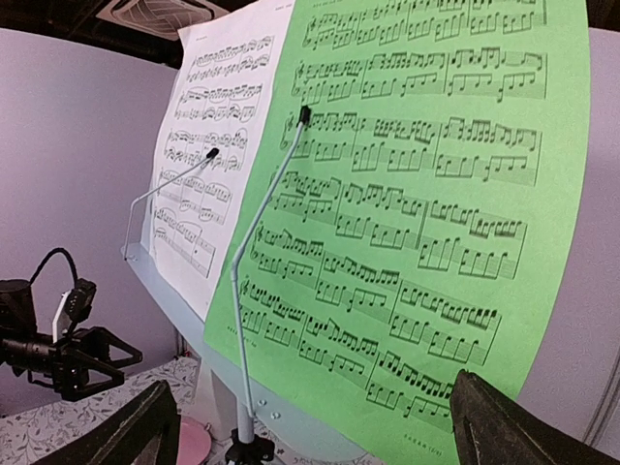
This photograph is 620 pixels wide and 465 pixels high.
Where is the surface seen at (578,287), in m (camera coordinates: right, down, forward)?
(0.488, 0.103, 0.459)

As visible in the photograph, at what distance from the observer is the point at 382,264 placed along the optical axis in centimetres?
16.4

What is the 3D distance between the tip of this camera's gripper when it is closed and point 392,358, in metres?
0.072

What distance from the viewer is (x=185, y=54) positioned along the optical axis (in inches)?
13.78

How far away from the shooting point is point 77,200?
714 millimetres

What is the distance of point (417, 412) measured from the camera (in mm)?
140

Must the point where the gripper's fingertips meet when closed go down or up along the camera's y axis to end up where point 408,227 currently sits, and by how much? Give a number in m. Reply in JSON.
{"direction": "up", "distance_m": 0.054}

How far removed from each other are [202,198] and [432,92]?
21.6cm

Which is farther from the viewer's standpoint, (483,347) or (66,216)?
(66,216)

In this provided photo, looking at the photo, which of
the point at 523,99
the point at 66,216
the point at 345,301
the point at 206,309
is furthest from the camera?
the point at 66,216

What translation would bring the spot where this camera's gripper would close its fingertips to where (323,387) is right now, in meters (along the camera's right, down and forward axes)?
(0.006, 0.039, 0.085)

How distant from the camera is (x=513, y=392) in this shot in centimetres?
11.1

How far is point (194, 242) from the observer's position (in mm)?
285

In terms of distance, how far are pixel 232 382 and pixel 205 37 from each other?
352 millimetres

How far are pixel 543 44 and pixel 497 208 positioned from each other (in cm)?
8.2

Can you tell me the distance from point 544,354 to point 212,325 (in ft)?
1.973

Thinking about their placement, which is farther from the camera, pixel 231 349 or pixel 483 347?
pixel 231 349

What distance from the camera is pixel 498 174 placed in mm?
126

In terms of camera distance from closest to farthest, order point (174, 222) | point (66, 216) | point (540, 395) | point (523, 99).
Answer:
1. point (523, 99)
2. point (174, 222)
3. point (540, 395)
4. point (66, 216)

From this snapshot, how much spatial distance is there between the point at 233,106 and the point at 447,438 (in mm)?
285

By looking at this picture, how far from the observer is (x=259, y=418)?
0.173 m

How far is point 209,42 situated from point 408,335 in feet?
1.139

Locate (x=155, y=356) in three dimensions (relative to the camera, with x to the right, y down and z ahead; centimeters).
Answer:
(-52.2, 42.0, 97.1)

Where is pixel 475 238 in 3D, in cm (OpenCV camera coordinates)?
(7.1, 0.3, 13.2)

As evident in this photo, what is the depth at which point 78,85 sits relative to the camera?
655 mm

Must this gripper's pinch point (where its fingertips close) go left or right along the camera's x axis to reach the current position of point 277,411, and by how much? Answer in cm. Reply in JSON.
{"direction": "left", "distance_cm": 2.2}

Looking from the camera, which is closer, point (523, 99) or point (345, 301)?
point (523, 99)
